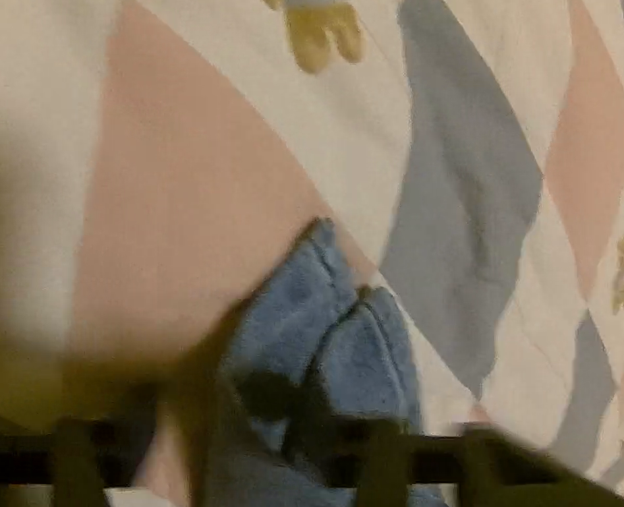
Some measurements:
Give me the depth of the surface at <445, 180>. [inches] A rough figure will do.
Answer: 8 in
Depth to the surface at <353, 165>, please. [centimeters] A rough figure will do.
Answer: 18 cm
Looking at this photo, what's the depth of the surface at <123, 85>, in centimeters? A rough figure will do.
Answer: 12 cm
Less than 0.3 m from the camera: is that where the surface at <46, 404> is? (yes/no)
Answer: yes
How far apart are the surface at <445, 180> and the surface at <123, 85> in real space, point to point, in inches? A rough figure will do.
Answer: 6 in
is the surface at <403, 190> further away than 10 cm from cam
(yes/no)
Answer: yes
